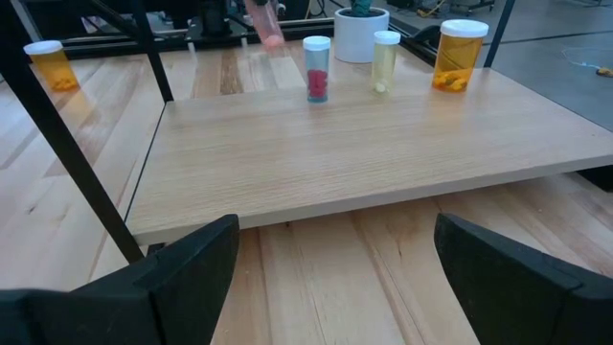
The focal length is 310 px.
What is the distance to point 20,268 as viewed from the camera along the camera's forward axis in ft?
0.781

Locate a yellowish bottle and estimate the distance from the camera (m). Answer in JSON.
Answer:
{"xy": [385, 60], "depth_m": 0.341}

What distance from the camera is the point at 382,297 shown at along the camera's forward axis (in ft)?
0.717

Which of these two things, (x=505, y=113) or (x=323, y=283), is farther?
(x=505, y=113)

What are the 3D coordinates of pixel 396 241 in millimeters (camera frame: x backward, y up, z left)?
(-255, -56, -71)

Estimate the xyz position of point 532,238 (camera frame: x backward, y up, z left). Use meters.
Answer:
(-0.253, -0.053, -0.183)

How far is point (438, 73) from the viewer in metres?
0.369

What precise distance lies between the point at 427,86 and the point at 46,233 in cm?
43.2

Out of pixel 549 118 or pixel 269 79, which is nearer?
pixel 549 118

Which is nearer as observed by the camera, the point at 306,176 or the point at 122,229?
the point at 122,229

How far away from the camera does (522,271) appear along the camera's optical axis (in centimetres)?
6.8

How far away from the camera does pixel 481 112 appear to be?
0.335 metres

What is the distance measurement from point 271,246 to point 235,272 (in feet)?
0.115

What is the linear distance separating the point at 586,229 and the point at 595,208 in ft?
0.116

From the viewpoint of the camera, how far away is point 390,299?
0.714 feet

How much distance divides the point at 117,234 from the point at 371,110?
26.4cm

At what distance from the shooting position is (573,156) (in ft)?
0.882

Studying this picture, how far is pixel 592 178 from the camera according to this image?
30.6 centimetres
